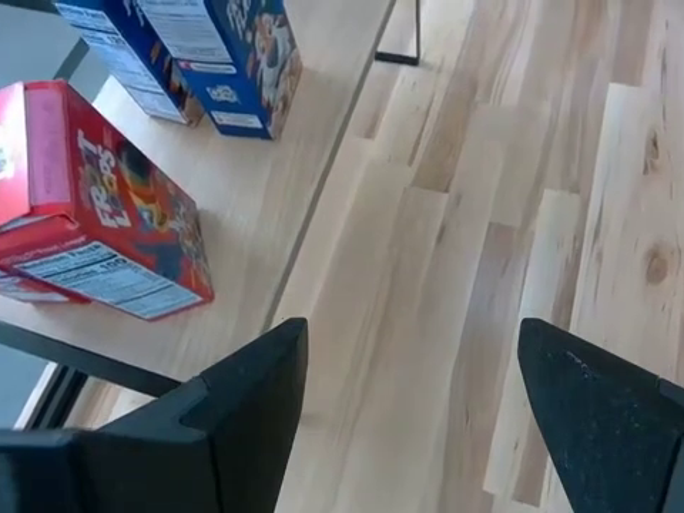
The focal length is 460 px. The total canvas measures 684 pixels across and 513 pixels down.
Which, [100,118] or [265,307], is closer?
[100,118]

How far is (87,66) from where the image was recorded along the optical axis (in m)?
1.869

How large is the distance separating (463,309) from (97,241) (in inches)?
11.97

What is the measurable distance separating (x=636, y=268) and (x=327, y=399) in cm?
30.0

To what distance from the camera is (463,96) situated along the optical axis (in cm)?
49.4

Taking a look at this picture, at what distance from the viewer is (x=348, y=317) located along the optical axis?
1.390 ft

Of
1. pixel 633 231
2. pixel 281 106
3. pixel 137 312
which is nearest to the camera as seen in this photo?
pixel 137 312

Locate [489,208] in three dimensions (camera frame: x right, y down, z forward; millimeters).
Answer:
(144, -46, 441)

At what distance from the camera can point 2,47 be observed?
197.3cm

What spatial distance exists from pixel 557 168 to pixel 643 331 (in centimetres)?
17.2

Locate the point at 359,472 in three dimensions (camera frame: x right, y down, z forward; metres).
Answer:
(0.015, 0.176, 0.373)

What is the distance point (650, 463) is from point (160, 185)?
10.30 inches

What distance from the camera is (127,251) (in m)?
0.212

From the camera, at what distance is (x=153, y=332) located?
0.287 m

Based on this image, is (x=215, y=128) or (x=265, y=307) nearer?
(x=265, y=307)

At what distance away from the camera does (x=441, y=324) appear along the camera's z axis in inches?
16.03

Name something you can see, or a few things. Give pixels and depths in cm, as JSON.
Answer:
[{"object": "shelf", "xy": [268, 214], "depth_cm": 30.5}]

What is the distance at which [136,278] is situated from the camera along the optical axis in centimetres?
23.2
